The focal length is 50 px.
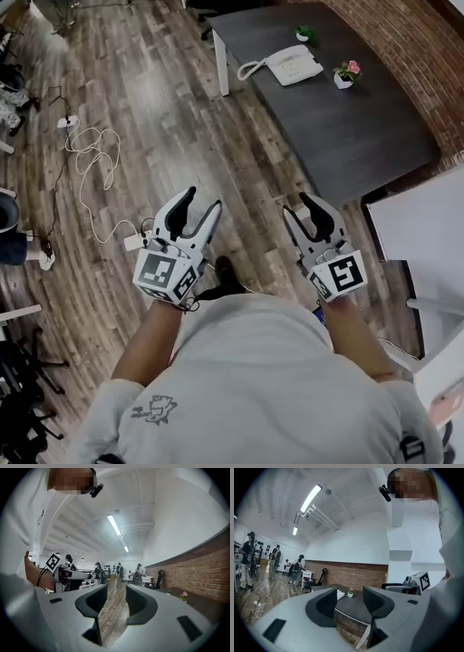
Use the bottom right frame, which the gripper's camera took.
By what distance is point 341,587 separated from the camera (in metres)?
1.302

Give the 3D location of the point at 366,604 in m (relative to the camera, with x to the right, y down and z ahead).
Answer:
(0.030, 0.079, 0.076)

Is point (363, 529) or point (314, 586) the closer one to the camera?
point (314, 586)

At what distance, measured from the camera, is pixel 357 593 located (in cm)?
101.2

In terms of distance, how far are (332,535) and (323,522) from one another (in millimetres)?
646

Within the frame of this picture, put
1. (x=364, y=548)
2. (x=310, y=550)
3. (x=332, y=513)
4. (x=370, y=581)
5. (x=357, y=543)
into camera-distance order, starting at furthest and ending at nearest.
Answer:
(x=310, y=550) → (x=332, y=513) → (x=357, y=543) → (x=364, y=548) → (x=370, y=581)

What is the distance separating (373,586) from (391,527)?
1284 millimetres

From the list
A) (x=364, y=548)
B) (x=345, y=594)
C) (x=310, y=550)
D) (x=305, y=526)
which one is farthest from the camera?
(x=310, y=550)

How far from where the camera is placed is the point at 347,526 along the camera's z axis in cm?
181.9

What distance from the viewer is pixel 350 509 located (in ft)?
4.683

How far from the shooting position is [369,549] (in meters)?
1.173

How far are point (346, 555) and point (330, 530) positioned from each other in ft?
6.223

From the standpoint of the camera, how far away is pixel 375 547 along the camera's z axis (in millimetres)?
1102

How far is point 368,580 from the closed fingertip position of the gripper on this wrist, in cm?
119.7

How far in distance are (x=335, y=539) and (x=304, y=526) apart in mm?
2082

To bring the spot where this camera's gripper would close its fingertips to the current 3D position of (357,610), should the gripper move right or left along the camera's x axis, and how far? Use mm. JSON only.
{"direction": "right", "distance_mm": 90}

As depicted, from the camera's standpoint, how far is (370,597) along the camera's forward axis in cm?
7.2

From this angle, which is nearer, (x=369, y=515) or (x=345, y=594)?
(x=345, y=594)

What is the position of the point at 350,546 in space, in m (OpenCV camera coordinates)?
(0.043, -0.377, 1.482)

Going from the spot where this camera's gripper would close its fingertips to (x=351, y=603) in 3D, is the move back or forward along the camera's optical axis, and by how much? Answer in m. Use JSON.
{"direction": "forward", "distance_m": 0.523}

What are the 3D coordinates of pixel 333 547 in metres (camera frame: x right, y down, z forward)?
(-0.588, -0.454, 1.905)

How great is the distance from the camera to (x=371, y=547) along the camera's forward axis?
1.152 meters

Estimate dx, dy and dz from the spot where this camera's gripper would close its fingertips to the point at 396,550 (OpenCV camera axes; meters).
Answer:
(0.738, -0.200, 0.587)

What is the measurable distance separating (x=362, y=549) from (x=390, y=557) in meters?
0.645

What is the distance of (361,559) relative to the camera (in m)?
1.223

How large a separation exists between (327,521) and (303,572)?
2205mm

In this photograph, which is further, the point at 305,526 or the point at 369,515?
the point at 305,526
